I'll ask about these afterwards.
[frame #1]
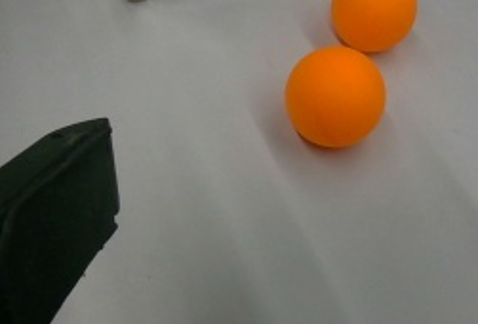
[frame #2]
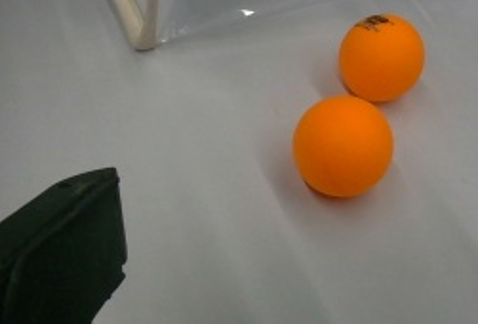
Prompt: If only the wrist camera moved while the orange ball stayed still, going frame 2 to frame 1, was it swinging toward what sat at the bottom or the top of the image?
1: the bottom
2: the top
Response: 1: the bottom

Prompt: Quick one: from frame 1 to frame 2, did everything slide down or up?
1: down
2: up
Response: 1: down

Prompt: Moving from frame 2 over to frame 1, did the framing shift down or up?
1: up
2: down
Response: 2: down

